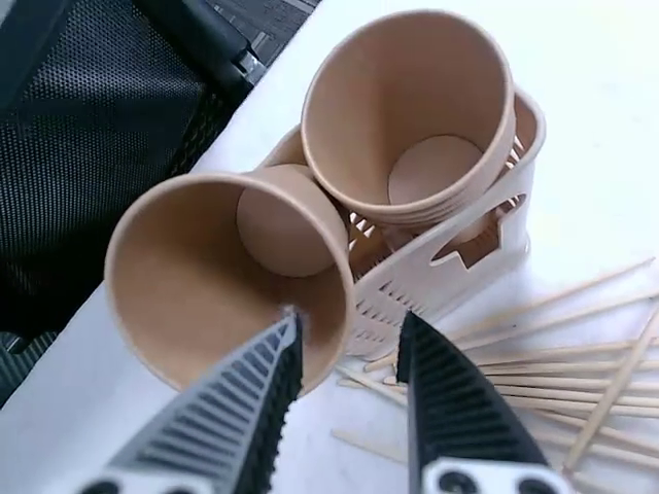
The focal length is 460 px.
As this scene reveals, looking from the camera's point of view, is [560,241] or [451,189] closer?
[451,189]

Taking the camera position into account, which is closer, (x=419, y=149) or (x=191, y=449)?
(x=191, y=449)

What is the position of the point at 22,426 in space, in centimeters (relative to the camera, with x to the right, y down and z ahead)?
(-29.4, 17.1, 44.4)

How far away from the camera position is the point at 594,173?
299 mm

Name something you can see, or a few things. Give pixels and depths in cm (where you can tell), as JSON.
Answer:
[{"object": "mesh chair", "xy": [83, 134]}, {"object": "single cup", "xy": [216, 279]}, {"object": "basket", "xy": [452, 269], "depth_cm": 23.7}]

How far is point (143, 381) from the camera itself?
400 millimetres

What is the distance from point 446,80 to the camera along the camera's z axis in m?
0.187

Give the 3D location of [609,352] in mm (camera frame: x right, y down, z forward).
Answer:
(163, 61, 273)

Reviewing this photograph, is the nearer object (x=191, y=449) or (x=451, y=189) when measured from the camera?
(x=191, y=449)

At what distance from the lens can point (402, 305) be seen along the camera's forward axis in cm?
24.1

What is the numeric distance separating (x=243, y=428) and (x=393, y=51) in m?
0.149

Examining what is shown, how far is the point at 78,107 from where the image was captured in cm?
38.1

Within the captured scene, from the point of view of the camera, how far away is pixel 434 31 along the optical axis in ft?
0.549

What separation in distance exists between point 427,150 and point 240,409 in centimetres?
16.4

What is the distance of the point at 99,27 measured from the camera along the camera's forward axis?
35.5 cm

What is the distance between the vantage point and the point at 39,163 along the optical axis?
0.387 metres

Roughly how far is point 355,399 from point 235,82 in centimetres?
38.9

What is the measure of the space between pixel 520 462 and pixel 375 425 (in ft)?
0.808
